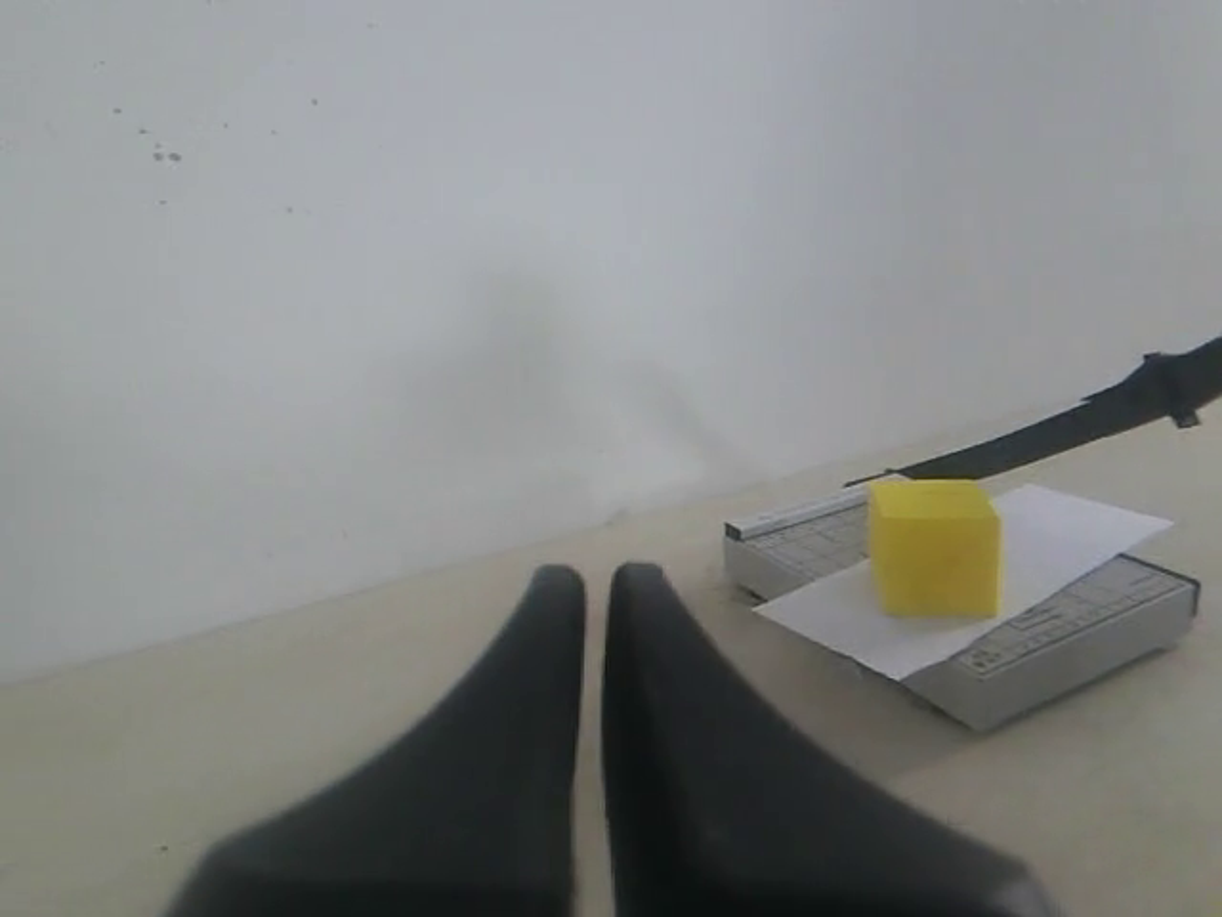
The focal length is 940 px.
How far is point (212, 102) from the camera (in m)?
0.58
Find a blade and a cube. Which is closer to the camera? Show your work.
Blade: at (1068, 426), depth ≈ 60.9 cm
Cube: at (934, 547), depth ≈ 52.1 cm
Compare the depths: 52.1 < 60.9
Closer to the camera: cube
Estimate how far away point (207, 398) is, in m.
0.62
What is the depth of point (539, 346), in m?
0.72
